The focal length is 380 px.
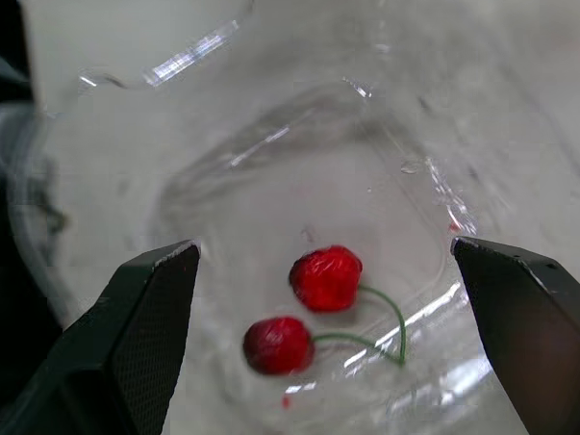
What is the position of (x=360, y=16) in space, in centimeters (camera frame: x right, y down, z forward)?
(3.4, -9.8, 18.3)

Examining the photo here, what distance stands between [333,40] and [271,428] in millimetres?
184

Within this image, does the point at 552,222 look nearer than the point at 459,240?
No

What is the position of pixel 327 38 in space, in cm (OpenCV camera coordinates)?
(1.8, -8.8, 18.4)

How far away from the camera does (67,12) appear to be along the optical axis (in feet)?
0.638

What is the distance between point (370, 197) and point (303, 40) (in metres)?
0.084

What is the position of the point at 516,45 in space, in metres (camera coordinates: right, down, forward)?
(0.108, -0.082, 0.178)

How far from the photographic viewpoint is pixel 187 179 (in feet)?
0.599

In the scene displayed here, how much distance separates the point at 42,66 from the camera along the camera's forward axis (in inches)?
7.59

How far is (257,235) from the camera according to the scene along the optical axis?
17.8 cm

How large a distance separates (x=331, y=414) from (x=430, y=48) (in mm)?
175

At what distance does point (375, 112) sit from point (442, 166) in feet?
0.132

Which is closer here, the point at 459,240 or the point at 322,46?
the point at 459,240

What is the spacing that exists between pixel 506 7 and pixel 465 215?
103mm

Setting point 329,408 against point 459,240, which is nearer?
point 459,240

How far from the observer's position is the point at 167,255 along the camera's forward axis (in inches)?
3.25

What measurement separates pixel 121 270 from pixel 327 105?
135mm

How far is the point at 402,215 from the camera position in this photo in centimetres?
17.5

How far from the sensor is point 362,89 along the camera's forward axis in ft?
0.588

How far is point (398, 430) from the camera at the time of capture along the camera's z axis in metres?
0.164

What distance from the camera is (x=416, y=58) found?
0.582 ft
